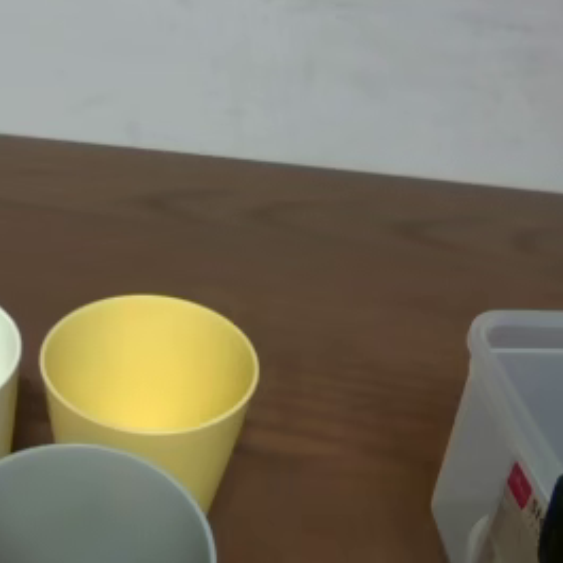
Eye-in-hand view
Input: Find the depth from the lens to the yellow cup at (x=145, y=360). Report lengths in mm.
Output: 289
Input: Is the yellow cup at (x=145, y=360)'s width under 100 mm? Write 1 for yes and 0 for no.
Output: 1
